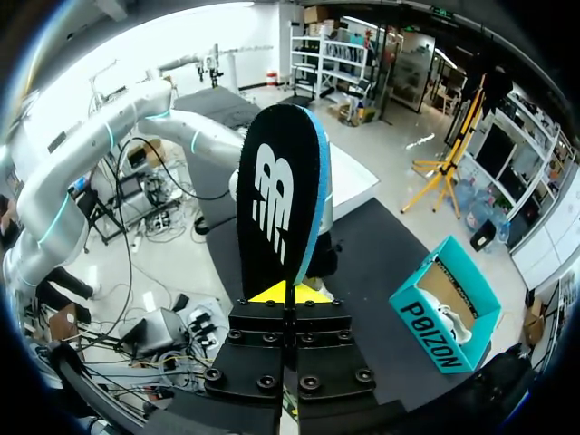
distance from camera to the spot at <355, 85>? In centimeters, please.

287.5 cm

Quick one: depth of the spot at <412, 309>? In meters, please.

0.423 m

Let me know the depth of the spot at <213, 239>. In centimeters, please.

66.1 cm

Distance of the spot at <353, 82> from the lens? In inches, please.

109.6 in

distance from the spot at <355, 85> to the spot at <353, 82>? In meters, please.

0.109 m

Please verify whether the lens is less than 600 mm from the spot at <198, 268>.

No

